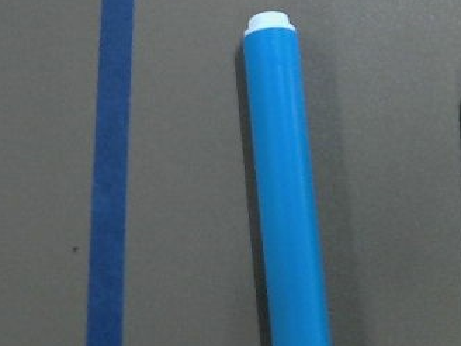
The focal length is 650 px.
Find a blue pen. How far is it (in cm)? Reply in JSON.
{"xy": [294, 276], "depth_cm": 17.0}
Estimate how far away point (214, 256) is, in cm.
18.4
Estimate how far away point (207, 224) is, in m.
0.19
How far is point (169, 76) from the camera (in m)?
0.20
